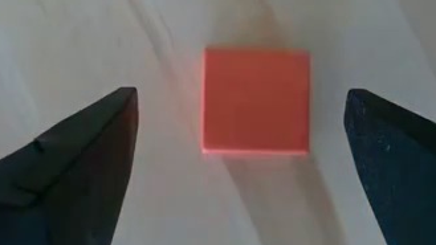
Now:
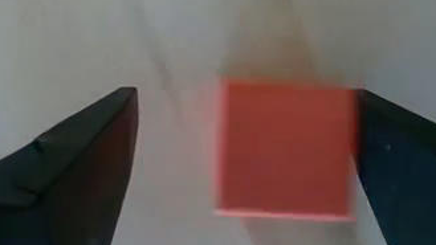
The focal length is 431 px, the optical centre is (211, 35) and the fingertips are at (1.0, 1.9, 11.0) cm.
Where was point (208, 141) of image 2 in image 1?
[195, 101]
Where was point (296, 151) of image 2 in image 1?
[263, 100]
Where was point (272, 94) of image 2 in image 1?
[242, 55]
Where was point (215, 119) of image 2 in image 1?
[200, 83]
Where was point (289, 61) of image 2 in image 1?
[258, 30]
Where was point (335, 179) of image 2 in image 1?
[299, 123]
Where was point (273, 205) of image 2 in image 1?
[248, 145]
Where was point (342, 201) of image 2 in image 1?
[305, 141]
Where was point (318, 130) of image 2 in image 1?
[281, 82]
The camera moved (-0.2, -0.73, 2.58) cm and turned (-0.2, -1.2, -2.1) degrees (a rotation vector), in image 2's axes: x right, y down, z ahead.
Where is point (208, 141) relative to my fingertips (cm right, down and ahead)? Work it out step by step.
In image 1: (195, 101)
Lens distortion: small
Without the rotation = (195, 101) rotated by (0.2, 1.2, 2.1) degrees = (202, 99)
Disparity in y = 99 − 141 = -42 px
Pixels from centre = 99 − 35 = 64 px
Depth = (focal length × move down − pixels from centre × move ahead) / disparity = (431 × (-0.73) − 64 × 2.58) / (-42) = (-314.63 − 165.12) / (-42) = -479.75 / (-42) = 11.4 cm
Right of the camera = (x − centre x) × depth / focal length = (208 − 211) × 11.4 / 431 = -0.1 cm
Down from the camera = (y − centre y) × depth / focal length = (141 − 35) × 11.4 / 431 = 2.8 cm
From the fingertips = (right, down, depth) − fingertips = (-0.1, 2.8, 11.4) − (1.0, 1.9, 11.0) = (-1.1, 0.9, 0.4) cm
Would closing now pinch that exact spot? yes
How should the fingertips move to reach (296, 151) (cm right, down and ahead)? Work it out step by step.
In image 1: (263, 100)
Lens distortion: small
Without the rotation = (263, 100) rotated by (0.2, 1.2, 2.1) degrees = (270, 101)
Disparity in y = 101 − 151 = -50 px
Pixels from centre = 101 − 35 = 66 px
Depth = (focal length × move down − pixels from centre × move ahead) / disparity = (431 × (-0.73) − 66 × 2.58) / (-50) = (-314.63 − 170.28) / (-50) = -484.91 / (-50) = 9.7 cm
Right of the camera = (x − centre x) × depth / focal length = (296 − 211) × 9.7 / 431 = 1.9 cm
Down from the camera = (y − centre y) × depth / focal length = (151 − 35) × 9.7 / 431 = 2.6 cm
From the fingertips = (right, down, depth) − fingertips = (1.9, 2.6, 9.7) − (1.0, 1.9, 11.0) = (0.9, 0.7, -1.3) cm
Would closing now pinch that exact spot? yes
